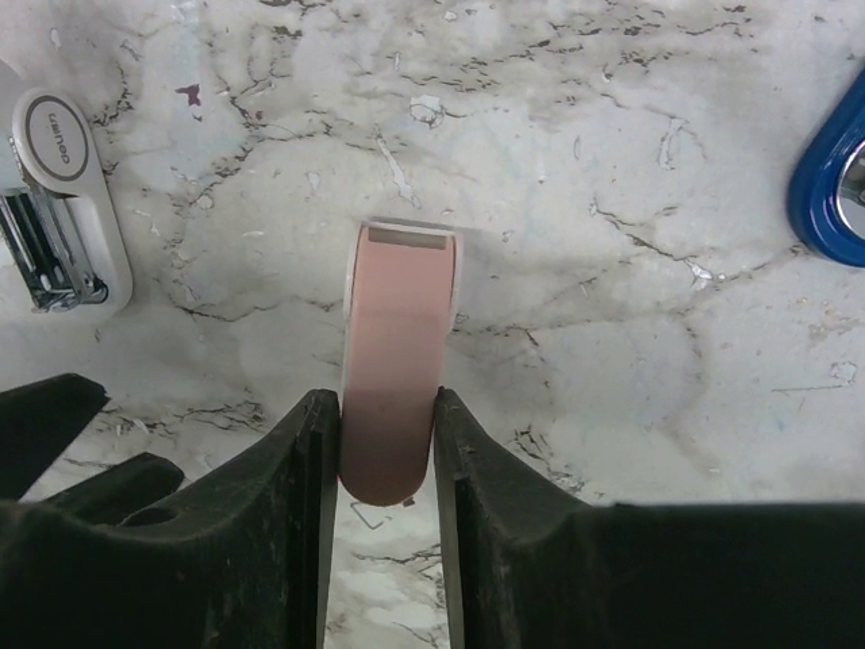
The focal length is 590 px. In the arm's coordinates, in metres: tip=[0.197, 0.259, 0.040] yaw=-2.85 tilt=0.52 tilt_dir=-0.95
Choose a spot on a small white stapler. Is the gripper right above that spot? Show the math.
Small white stapler: at (7, 127)
Where the gripper would land: (385, 402)
Error right in the image ≈ -0.090 m
Error up in the image ≈ 0.067 m
Image right, in the arm's axes = (cos(yaw), sin(yaw)) = (cos(-2.85), sin(-2.85)) = (-0.958, -0.287)
Image up, in the arm's axes = (-sin(yaw), cos(yaw)) = (0.287, -0.958)
Move = error right × image right + error up × image up = -0.090 × (-0.958, -0.287) + 0.067 × (0.287, -0.958) = (0.105, -0.038) m
Goal = tip + move = (0.197, 0.259) + (0.105, -0.038) = (0.302, 0.221) m
Length of the move = √(0.105² + (-0.038)²) = 0.112 m
Lined up (within 0.02 m)? 0.112 ≥ 0.02, so no
